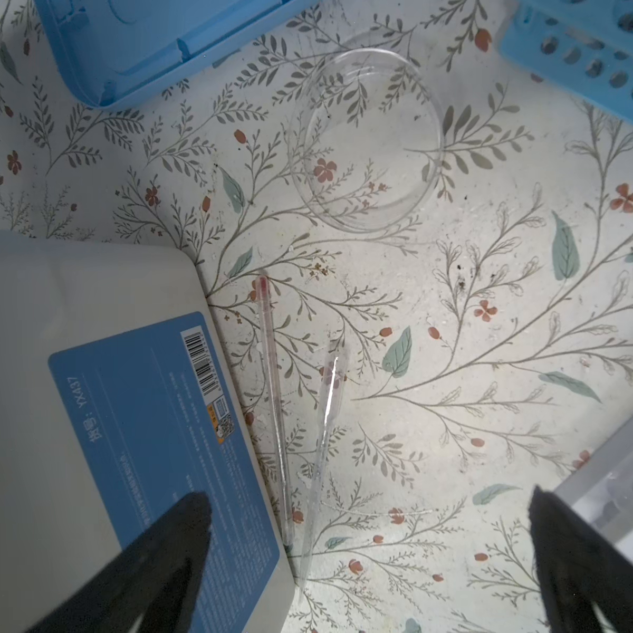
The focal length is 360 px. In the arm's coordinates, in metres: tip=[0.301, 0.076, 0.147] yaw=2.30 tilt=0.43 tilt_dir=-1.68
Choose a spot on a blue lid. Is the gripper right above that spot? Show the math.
Blue lid: pixel (126, 47)
Where the gripper would land: (429, 359)
Error right in the image: about -0.207 m
Error up in the image: about 0.192 m
Image right, in the arm's axes = (cos(yaw), sin(yaw)) = (cos(2.30), sin(2.30)) = (-0.666, 0.746)
Image up, in the arm's axes = (-sin(yaw), cos(yaw)) = (-0.746, -0.666)
Move = error right * image right + error up * image up = -0.207 * (-0.666, 0.746) + 0.192 * (-0.746, -0.666) = (-0.005, -0.282) m
Goal = tip + move = (0.301, 0.076) + (-0.005, -0.282) = (0.296, -0.206) m
Distance to move = sqrt((-0.005)^2 + (-0.282)^2) = 0.282 m
Lined up (within 0.02 m)? 0.282 >= 0.02, so no
